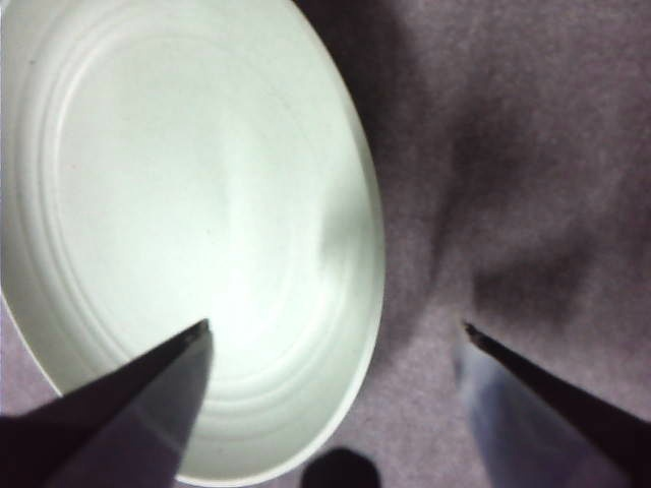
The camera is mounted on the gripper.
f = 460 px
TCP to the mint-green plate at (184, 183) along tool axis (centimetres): 6
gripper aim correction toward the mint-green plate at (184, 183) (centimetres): 6 left, 3 up
